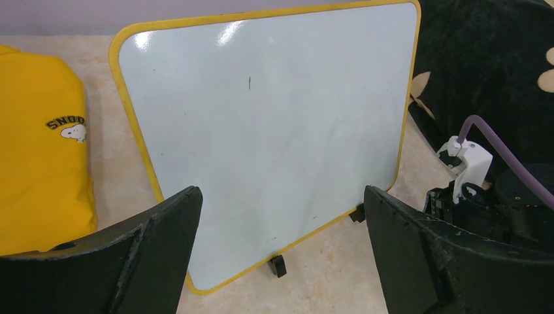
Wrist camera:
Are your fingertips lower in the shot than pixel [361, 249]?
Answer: No
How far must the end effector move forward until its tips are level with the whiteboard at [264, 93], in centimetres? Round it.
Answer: 14cm
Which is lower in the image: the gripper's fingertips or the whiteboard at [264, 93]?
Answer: The gripper's fingertips
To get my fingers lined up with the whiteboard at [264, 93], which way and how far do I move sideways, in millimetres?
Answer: Left: 17mm
